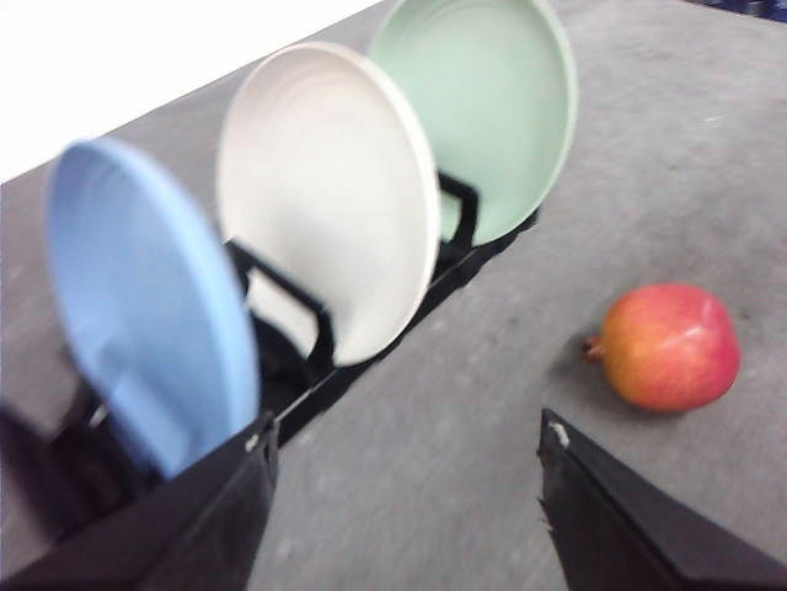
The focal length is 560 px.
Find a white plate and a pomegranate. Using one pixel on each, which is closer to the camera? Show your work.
White plate: at (326, 177), depth ≈ 39.4 cm
Pomegranate: at (668, 351), depth ≈ 32.3 cm
Comparison: 32.3 < 39.4
Answer: pomegranate
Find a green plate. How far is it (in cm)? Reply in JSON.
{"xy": [485, 73], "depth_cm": 44.0}
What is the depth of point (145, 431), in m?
0.35
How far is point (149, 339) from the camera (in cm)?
35.5
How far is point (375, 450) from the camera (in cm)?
36.3
